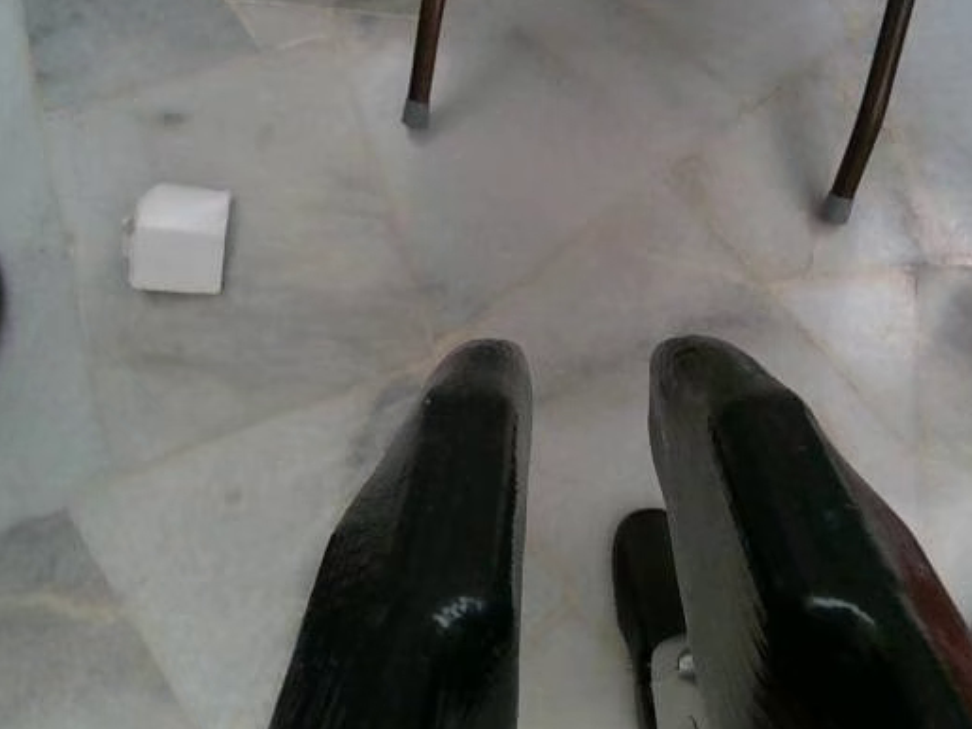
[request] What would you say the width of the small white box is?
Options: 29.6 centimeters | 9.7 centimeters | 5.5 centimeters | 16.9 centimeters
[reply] 9.7 centimeters
